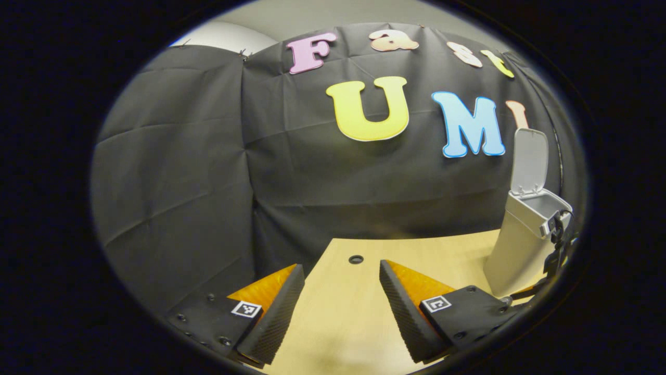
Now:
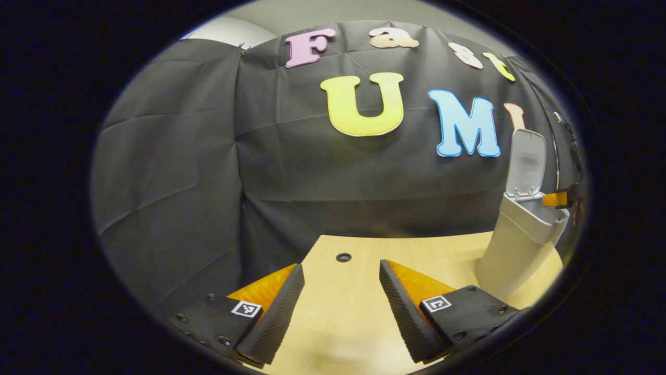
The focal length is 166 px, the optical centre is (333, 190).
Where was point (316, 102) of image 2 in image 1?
[323, 108]
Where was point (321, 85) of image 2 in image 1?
[327, 91]
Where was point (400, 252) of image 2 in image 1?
[410, 252]
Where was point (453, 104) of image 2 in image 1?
[457, 105]
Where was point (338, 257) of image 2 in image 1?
[350, 259]
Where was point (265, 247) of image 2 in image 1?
[277, 251]
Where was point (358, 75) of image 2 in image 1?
[362, 80]
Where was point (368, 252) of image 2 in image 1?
[379, 253]
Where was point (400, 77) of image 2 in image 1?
[404, 80]
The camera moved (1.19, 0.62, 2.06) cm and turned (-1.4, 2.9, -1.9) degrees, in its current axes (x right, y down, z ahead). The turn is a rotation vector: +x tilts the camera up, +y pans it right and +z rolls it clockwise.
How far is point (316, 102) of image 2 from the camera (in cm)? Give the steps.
Same point in image 1: (323, 108)
Lens distortion: too large to triangulate
Depth ≈ 79.7 cm
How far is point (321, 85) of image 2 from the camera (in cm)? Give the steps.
Same point in image 1: (327, 91)
Lens distortion: too large to triangulate
Depth ≈ 75.2 cm
